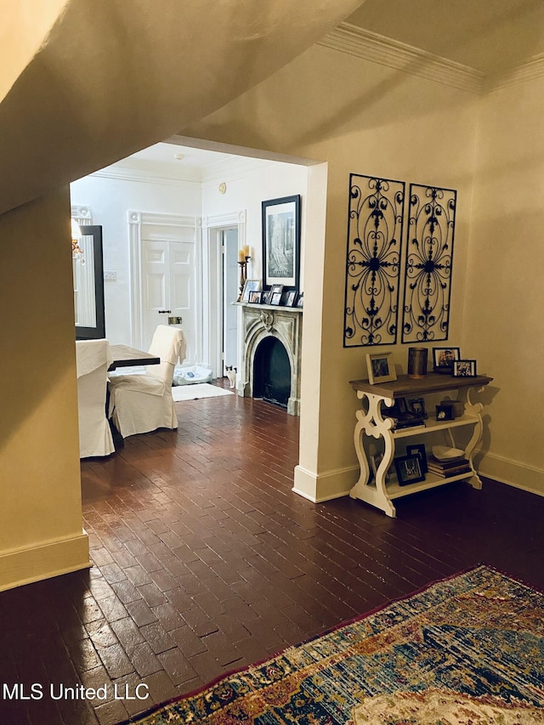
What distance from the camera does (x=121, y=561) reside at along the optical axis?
2672mm

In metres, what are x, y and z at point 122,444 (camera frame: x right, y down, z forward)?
(-1.25, 0.69, 4.53)

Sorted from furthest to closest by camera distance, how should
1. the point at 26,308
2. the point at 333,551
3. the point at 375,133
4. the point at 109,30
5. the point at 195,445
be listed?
the point at 195,445 > the point at 375,133 > the point at 333,551 > the point at 26,308 > the point at 109,30

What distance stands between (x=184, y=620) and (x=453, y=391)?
8.66 feet

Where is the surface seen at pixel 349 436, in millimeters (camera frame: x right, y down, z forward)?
(507, 482, 3523)

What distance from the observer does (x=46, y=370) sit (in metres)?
2.43

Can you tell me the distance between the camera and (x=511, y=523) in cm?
318

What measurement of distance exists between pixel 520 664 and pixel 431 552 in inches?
32.7

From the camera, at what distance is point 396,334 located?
3.66m

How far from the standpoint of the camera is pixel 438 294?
3846 millimetres

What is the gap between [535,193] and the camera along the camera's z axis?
351 cm

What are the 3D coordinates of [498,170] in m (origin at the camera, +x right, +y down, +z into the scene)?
(1.56, -1.32, 3.72)

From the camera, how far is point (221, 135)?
2.73 meters

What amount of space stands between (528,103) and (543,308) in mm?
1331

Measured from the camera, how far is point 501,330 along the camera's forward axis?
3770 mm

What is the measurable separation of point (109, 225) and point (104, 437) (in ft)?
11.9

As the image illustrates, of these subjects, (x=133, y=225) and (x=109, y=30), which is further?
(x=133, y=225)

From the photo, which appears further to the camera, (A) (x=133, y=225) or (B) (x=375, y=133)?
(A) (x=133, y=225)

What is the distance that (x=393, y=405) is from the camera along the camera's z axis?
342 centimetres

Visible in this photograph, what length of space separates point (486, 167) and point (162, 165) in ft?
14.9

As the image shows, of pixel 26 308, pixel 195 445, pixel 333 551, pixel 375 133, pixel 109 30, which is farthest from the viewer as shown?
pixel 195 445

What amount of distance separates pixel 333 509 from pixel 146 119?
2.72 m

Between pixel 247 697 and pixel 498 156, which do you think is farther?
pixel 498 156
